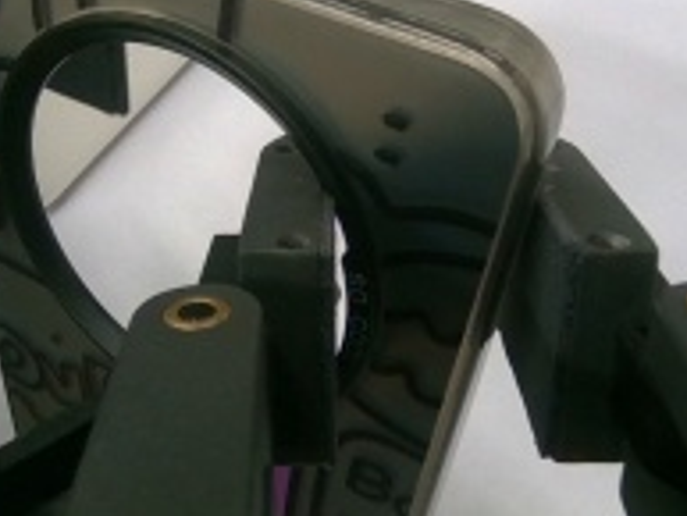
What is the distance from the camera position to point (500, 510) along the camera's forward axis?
207mm

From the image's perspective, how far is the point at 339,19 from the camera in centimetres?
8.0

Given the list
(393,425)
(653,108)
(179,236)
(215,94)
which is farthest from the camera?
(215,94)

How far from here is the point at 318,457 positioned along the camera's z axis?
0.083m

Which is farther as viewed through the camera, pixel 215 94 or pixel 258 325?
pixel 215 94

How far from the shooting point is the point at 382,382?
98 millimetres

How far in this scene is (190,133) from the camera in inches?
14.06

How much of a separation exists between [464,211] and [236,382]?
3.4 centimetres

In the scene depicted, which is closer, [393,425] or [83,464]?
[83,464]

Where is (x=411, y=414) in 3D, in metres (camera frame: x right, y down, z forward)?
(0.009, 0.020, 0.099)

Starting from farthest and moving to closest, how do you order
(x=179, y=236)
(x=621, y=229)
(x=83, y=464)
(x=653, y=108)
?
(x=179, y=236)
(x=653, y=108)
(x=621, y=229)
(x=83, y=464)

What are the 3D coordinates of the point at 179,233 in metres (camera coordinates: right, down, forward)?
(-0.068, -0.011, 0.326)

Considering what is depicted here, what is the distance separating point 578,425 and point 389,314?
0.025 m

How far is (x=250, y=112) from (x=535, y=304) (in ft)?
0.902

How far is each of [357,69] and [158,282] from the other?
0.248 meters

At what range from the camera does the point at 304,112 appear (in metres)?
0.087

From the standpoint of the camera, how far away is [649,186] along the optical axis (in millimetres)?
232

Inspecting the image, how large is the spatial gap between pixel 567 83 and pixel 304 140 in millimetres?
203

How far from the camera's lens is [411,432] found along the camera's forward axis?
0.100 meters

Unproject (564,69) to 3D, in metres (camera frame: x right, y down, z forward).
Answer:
(0.079, -0.067, 0.271)

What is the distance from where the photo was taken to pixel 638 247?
0.075 metres

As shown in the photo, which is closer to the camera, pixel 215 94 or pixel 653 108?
pixel 653 108

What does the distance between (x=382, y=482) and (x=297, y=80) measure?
55 millimetres
